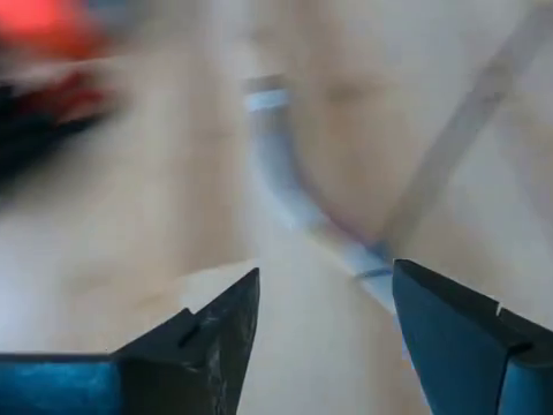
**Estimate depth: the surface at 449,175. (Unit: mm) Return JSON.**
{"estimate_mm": 215}

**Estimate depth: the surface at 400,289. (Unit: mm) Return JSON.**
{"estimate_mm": 98}

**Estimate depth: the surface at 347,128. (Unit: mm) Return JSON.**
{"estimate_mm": 246}

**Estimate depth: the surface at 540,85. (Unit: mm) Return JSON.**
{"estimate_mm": 230}

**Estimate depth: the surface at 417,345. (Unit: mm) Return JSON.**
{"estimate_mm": 88}

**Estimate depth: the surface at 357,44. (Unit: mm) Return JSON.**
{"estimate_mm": 279}

